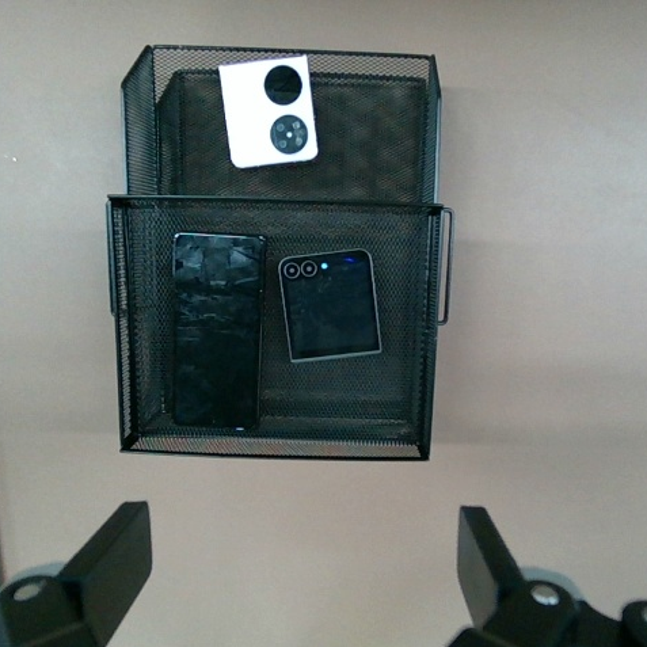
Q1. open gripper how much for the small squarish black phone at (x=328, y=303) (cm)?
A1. Around 7.1 centimetres

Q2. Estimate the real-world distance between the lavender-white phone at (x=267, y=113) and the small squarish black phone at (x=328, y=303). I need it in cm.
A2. Around 17.2 centimetres

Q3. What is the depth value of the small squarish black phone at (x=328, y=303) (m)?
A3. Around 0.404 metres

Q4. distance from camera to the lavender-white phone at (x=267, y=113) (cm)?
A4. Around 43.7 centimetres

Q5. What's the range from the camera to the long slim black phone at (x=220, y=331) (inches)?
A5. Around 16.1 inches

